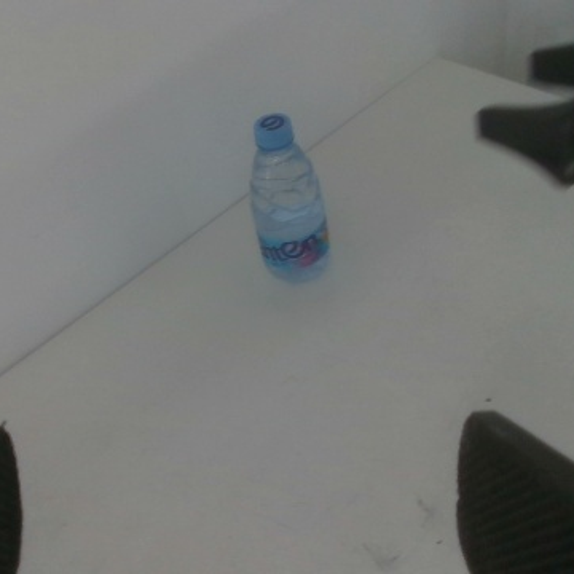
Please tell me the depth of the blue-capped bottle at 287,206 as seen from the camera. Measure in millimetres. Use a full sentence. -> The distance between the lens and the blue-capped bottle at 287,206 is 618 millimetres.
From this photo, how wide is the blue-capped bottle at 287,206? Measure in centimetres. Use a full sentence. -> For the blue-capped bottle at 287,206, the width is 6.1 centimetres.
